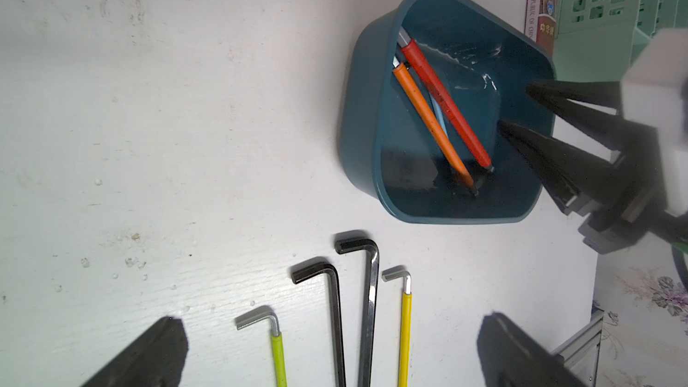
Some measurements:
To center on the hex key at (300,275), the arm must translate left.
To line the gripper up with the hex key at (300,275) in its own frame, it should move 1 inch to the left and 4 inches down.
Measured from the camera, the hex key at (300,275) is 10 inches away.
